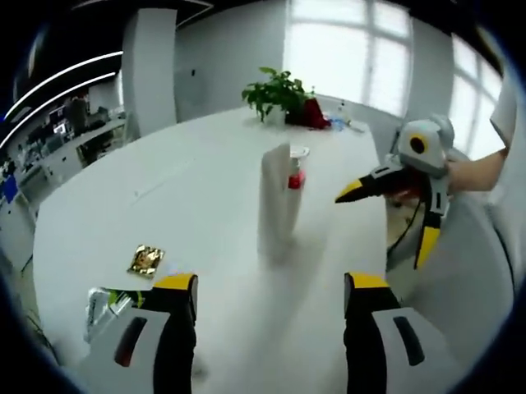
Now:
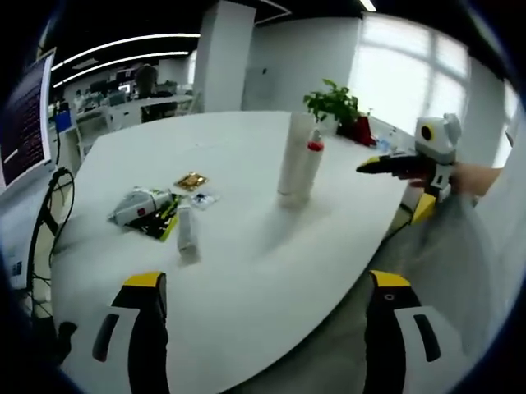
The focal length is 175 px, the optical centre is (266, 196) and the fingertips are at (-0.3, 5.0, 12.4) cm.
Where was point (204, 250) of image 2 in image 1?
[208, 363]
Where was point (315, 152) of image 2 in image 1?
[296, 190]
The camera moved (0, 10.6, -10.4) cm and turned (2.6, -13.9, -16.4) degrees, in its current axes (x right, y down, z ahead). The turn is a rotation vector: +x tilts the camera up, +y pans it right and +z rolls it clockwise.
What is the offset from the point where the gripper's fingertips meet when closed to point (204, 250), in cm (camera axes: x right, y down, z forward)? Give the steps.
Match in image 1: (208, 363)
Lens distortion: too large to triangulate
Depth: about 24.8 cm
Right of the camera: about -9.6 cm
Down from the camera: about 8.4 cm
Offset = (right, down, depth) - fingertips = (-9.6, 8.4, 24.8) - (-0.3, 5.0, 12.4) = (-9.3, 3.4, 12.4) cm
Between the fingers? no
